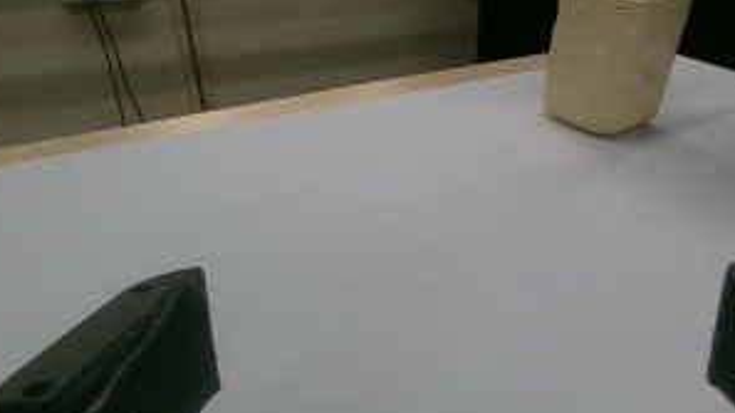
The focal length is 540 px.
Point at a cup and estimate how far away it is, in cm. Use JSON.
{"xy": [612, 50], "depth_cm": 40.6}
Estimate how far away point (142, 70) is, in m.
1.360
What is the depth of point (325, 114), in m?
0.475
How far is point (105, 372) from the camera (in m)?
0.065
